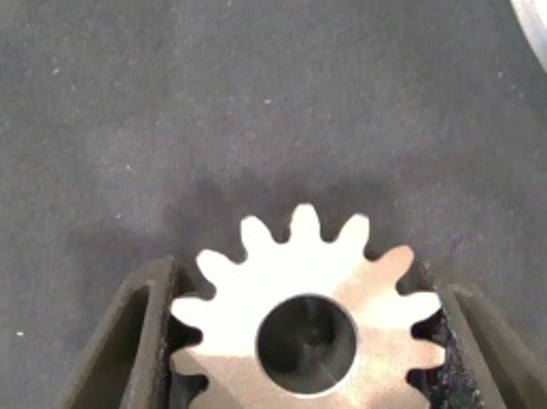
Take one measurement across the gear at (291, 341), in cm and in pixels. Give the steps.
Real size ≈ 3.4 cm
Opposite edges: (202, 341), (420, 341)
Apparent size = 420 − 202 = 218 px
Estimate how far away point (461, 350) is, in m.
0.098
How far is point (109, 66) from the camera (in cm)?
12.4
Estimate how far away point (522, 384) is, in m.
0.093
